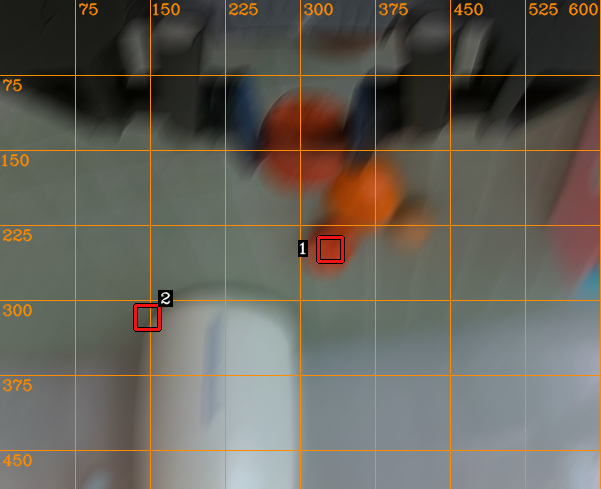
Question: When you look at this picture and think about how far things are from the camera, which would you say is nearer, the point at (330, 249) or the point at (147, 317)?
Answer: point at (330, 249)

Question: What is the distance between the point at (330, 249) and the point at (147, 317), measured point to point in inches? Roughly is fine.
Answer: 8

